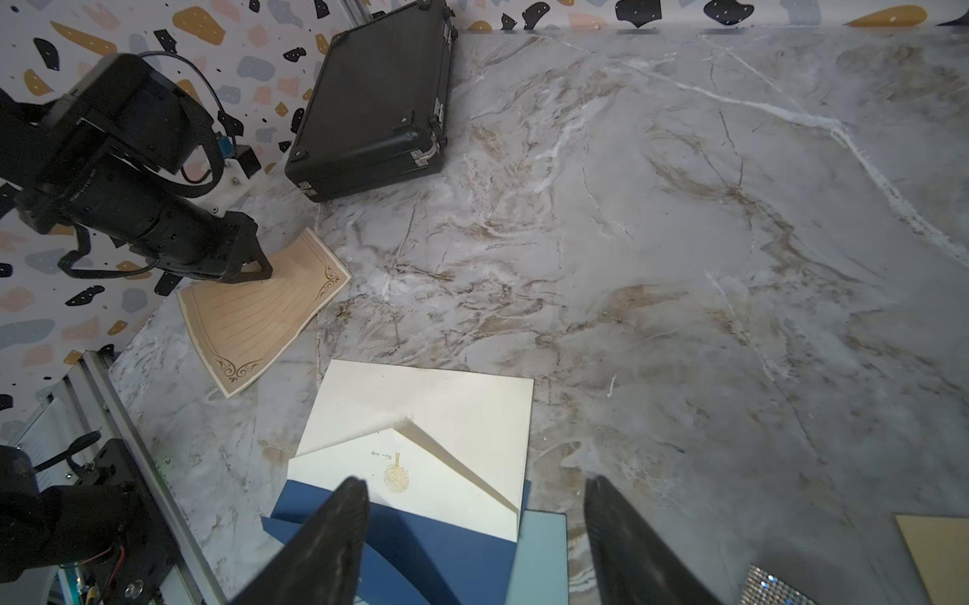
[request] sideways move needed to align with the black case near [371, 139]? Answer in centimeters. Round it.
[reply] left: 13
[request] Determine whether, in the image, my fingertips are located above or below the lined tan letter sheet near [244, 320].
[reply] below
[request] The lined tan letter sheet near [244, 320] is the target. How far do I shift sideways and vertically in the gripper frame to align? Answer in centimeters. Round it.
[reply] left: 28 / down: 11
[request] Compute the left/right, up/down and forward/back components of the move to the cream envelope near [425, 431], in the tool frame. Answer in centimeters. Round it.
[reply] left: 5 / down: 14 / forward: 16
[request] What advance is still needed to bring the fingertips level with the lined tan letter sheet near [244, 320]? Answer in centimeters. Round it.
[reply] 29
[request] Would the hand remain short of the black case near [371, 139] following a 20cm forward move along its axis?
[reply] yes
